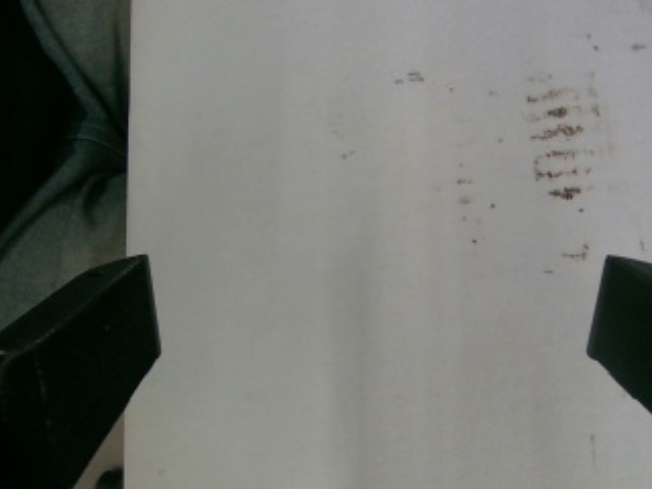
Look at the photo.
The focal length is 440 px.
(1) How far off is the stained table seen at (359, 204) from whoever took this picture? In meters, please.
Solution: Roughly 0.237 m from the viewpoint.
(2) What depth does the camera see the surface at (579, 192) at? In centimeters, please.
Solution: 23.4 cm.
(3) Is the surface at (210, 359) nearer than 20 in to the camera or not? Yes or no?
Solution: Yes
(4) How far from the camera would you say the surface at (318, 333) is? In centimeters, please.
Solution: 23.0 cm from the camera.
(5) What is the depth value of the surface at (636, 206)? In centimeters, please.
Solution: Around 23.1 cm.
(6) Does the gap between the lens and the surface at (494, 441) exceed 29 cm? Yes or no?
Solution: No
